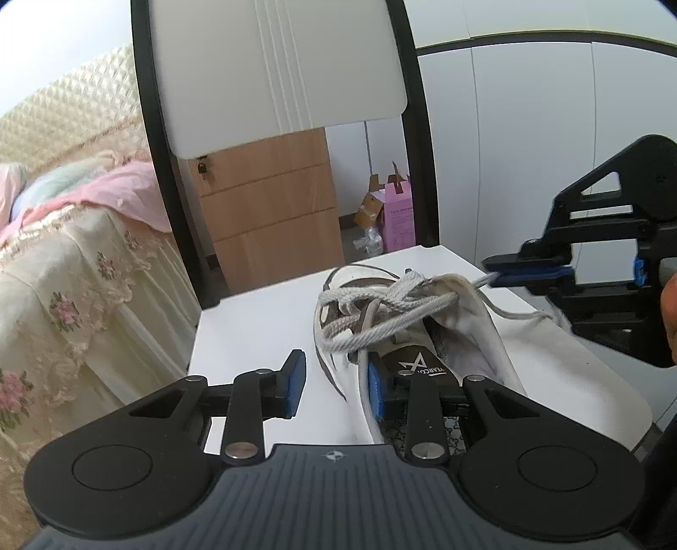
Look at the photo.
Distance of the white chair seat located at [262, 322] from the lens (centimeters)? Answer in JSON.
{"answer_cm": 34.2}
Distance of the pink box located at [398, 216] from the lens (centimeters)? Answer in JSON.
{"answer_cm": 107.8}
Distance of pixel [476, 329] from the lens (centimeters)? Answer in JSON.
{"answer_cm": 13.6}
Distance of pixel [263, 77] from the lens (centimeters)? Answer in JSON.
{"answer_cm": 30.0}
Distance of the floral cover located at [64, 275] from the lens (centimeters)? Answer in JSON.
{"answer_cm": 30.3}
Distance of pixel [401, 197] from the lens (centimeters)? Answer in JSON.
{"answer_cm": 104.8}
